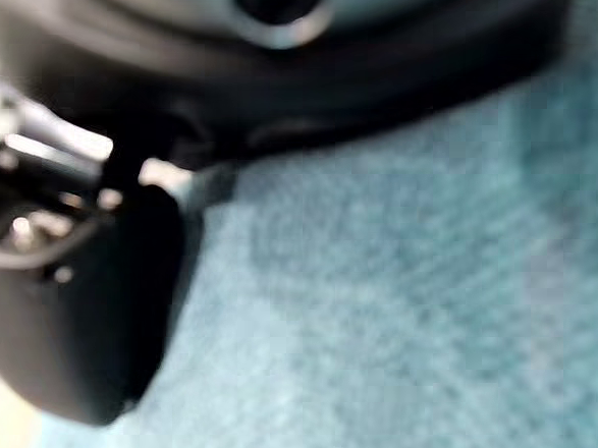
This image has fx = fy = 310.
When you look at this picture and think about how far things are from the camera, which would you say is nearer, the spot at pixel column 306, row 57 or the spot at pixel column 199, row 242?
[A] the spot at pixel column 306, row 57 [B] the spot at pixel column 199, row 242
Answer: A
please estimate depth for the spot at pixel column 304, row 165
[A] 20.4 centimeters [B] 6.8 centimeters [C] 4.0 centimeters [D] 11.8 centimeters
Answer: B
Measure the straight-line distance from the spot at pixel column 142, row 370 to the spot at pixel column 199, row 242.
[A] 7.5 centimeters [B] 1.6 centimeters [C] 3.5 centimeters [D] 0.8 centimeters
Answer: C
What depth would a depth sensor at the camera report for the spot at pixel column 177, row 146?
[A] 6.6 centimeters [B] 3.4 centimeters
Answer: A
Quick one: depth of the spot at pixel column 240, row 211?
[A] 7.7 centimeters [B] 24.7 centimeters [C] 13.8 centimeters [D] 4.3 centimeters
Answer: A
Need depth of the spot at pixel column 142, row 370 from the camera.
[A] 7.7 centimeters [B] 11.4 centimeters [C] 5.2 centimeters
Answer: A
